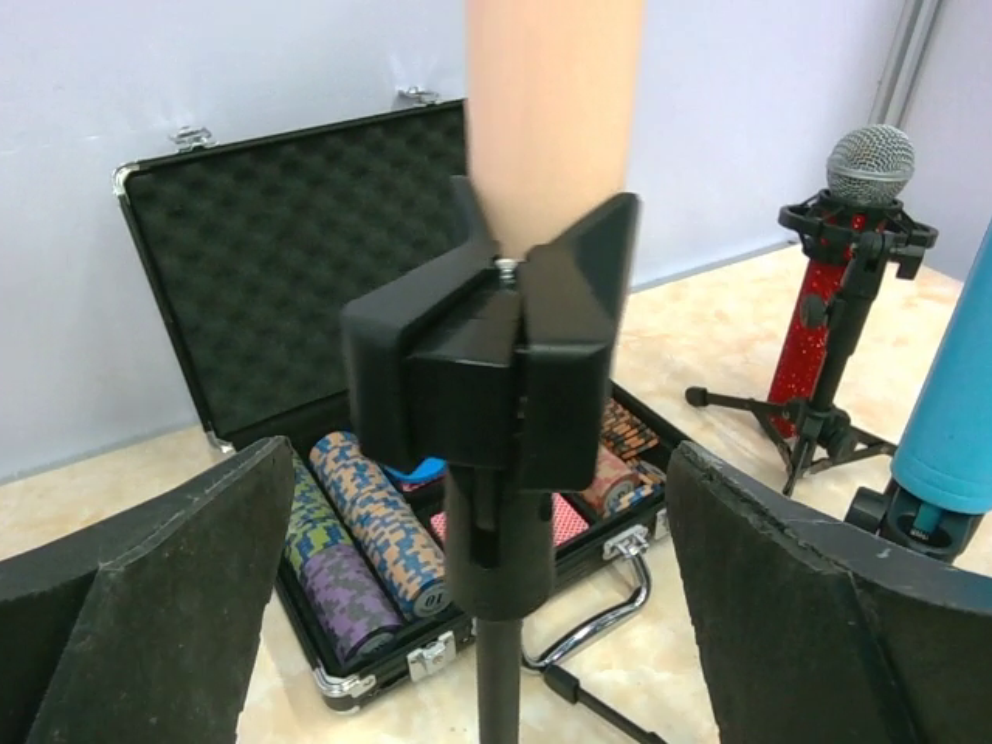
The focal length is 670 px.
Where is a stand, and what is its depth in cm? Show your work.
Pixel: (482, 337)
Endpoints: (357, 432), (592, 475)
Size in the image = √((592 - 357)² + (475 - 432)²) = 239 px
Physical size ≈ 3.5 cm
Depth = focal length × physical size / size in the image = 670 × 3.5 / 239 = 9.8 cm
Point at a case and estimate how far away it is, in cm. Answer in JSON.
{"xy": [281, 220], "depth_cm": 49.4}
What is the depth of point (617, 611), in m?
0.404
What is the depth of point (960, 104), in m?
0.749
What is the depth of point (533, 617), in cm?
41.1
